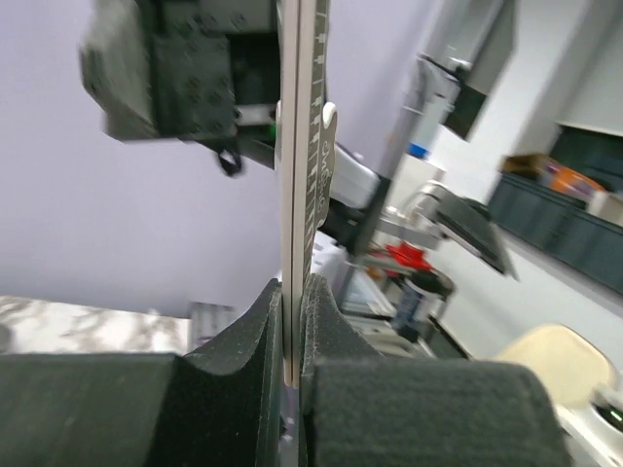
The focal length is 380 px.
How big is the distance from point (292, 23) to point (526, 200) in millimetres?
2656

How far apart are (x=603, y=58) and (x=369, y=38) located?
8.124 ft

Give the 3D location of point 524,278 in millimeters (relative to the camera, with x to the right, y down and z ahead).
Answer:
(1291, 248, 2340)

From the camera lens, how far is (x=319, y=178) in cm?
11.9

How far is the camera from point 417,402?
0.03 m

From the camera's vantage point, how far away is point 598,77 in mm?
2328

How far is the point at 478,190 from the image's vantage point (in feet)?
9.01

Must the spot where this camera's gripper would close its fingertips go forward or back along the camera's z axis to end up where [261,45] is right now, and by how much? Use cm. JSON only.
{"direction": "forward", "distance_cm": 5.5}

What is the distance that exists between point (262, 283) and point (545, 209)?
81.50 inches

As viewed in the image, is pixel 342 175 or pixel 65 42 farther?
pixel 65 42

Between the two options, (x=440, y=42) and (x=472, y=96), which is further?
(x=472, y=96)

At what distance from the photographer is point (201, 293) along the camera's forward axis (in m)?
0.79

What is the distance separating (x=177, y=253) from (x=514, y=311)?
2258 mm

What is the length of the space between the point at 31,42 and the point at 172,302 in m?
0.49

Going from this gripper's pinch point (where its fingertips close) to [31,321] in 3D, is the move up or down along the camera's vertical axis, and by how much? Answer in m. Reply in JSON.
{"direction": "down", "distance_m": 0.117}

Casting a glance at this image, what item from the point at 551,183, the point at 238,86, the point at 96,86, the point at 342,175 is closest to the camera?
the point at 96,86

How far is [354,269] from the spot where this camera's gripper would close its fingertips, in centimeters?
69.3

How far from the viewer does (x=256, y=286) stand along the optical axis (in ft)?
2.70

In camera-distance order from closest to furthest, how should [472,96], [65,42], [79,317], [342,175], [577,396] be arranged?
[342,175]
[65,42]
[79,317]
[472,96]
[577,396]

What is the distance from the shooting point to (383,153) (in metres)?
0.75

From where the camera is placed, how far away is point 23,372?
32 millimetres

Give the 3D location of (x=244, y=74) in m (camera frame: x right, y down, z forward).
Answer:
(-0.038, -0.089, 0.206)

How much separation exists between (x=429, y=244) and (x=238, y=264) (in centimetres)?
40.4

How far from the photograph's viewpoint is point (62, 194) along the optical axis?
0.64 m

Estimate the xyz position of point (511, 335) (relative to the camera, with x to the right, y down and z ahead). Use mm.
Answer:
(1219, 599, 2351)

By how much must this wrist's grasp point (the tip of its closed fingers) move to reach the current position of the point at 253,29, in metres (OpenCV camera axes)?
(-0.024, -0.126, 0.045)

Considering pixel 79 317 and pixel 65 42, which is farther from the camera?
pixel 79 317
